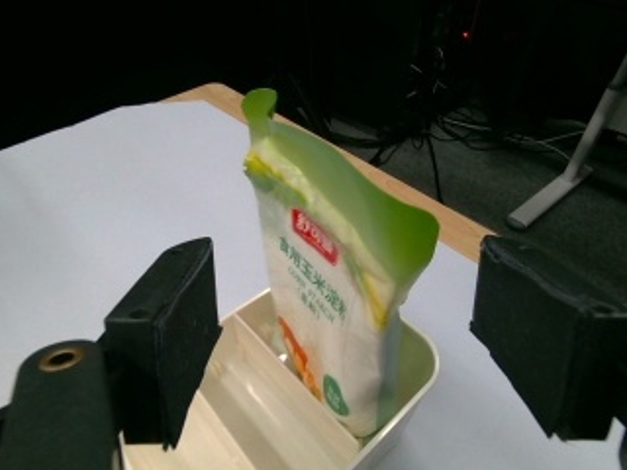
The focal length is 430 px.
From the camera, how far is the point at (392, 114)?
1.76 metres
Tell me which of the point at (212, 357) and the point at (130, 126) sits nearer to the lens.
The point at (212, 357)
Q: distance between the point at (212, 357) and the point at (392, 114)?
1.61 metres
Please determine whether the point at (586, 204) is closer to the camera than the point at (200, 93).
No
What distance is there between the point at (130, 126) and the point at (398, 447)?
0.54 metres
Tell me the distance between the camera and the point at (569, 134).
1.86 metres
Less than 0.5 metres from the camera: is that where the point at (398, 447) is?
Yes
